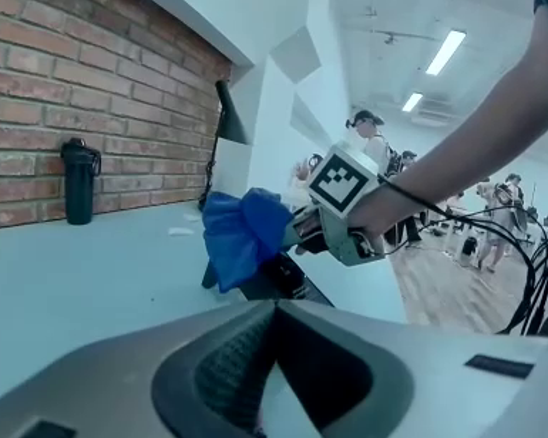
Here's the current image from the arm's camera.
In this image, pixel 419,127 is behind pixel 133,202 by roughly 418 centimetres.
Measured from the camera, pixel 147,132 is 62 centimetres away.
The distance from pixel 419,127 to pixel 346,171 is 645 centimetres.
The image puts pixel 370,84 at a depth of 451 centimetres.
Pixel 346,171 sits 23 centimetres from the camera.
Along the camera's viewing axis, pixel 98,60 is 39 centimetres out.
